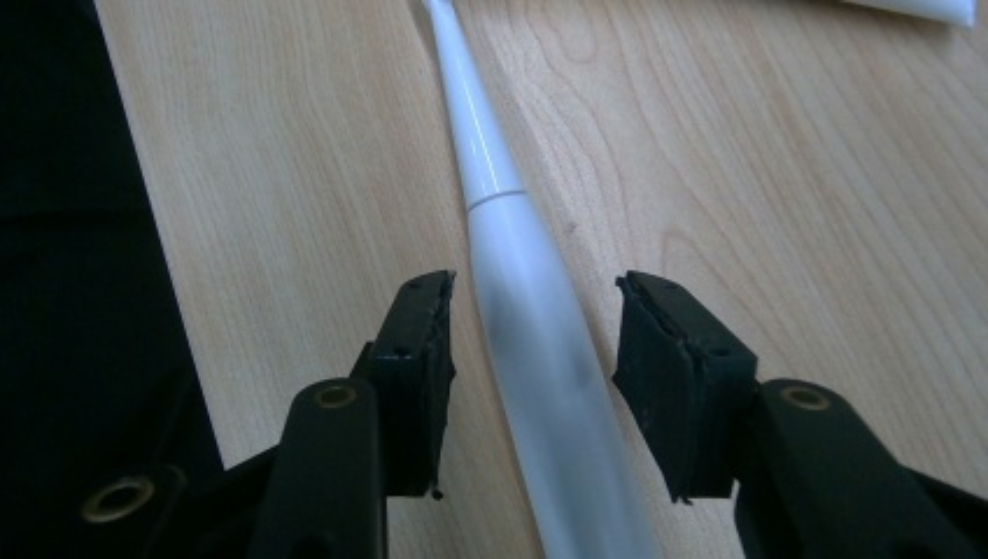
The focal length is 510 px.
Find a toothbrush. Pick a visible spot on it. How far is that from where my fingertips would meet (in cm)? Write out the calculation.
Where the fingertips would meet: pixel (533, 308), depth ≈ 11.2 cm
Toothbrush: pixel (586, 494), depth ≈ 9.4 cm
Ahead = object depth − fingertip depth = 9.4 − 11.2 = -1.8 cm
Right of the fingertips ≈ 0.8 cm
Down from the fingertips ≈ 3.3 cm
Straight-line distance = √(ahead² + right² + down²) = √((-1.8)² + 0.8² + 3.3²) = 3.8 cm
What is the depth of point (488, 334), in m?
0.13
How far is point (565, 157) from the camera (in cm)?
14.0
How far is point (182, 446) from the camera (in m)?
0.14
